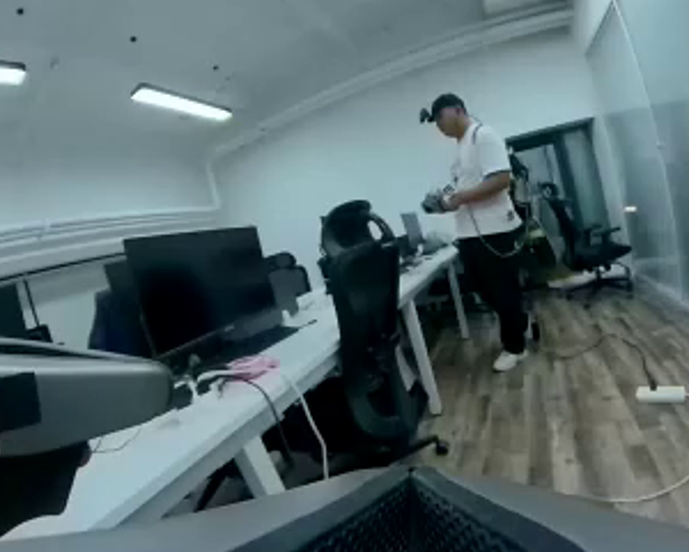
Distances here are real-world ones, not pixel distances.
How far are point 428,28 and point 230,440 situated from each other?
13.873 ft

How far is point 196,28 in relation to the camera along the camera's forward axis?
2873 mm

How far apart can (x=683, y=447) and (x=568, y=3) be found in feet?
13.37

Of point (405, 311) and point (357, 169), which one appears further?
point (357, 169)

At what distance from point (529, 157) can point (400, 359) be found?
137.96 inches

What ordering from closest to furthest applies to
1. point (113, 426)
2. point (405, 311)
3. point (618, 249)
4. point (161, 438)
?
1. point (113, 426)
2. point (161, 438)
3. point (405, 311)
4. point (618, 249)

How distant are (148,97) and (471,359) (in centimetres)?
349.2

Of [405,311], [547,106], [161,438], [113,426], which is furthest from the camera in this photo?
[547,106]

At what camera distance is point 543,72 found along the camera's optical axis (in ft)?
10.15

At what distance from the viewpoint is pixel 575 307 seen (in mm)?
2638

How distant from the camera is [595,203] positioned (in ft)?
10.89

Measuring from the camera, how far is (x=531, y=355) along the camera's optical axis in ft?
6.88

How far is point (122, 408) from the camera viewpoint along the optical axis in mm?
135

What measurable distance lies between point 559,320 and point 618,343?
74.5 cm

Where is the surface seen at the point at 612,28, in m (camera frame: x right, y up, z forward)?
(2.013, 2.047, 1.929)

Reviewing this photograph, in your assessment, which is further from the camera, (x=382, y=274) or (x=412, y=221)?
(x=412, y=221)

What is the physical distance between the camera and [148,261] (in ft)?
3.34

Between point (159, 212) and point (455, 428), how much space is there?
12.568 feet

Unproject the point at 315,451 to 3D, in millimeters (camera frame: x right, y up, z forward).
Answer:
(-111, -579, 1092)

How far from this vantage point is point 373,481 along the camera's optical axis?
97 millimetres

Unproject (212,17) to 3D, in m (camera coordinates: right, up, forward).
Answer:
(-1.290, 2.325, 2.789)

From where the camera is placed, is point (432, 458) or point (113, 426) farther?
point (432, 458)

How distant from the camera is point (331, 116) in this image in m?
4.10
